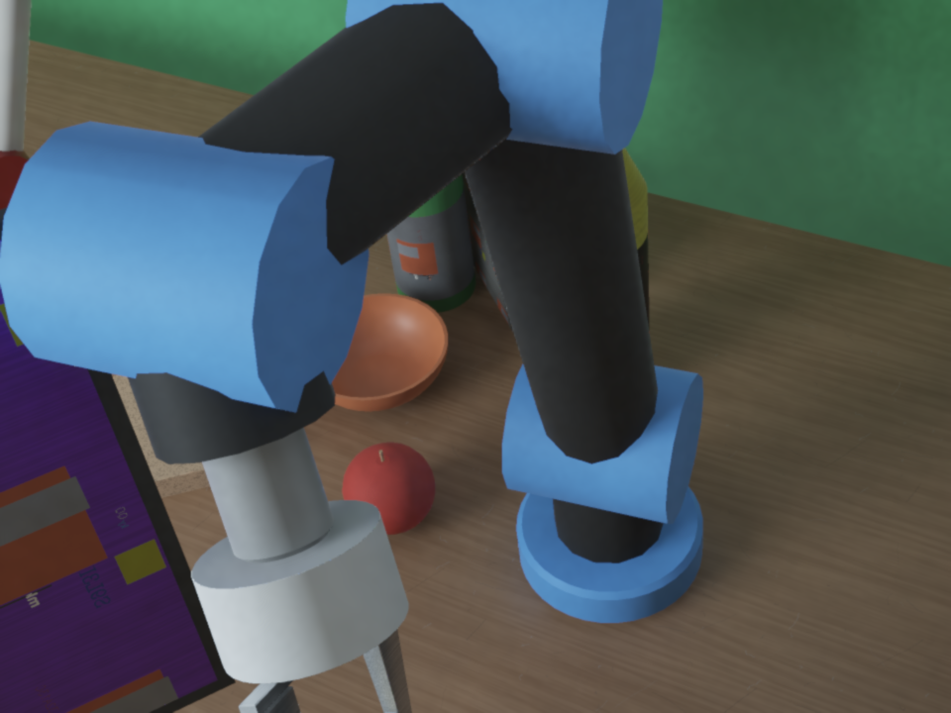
The camera sees the bowl at x=390, y=354 at a depth of 46.5 inches.
Between point x=289, y=441 and point x=552, y=543, the lens is nearest to point x=289, y=441.
The picture puts point x=423, y=292 at a depth of 47.3 inches.
Comparing point x=938, y=50 and point x=386, y=24, the more distant object is point x=938, y=50.
The depth of point x=178, y=510 is 42.9 inches.
Point x=517, y=493 appears at a camera distance of 42.0 inches.
The straight-line distance between the bowl at x=390, y=354 and point x=938, y=50 is 22.0 inches.
From point x=552, y=543 to point x=423, y=292 it is 11.8 inches.
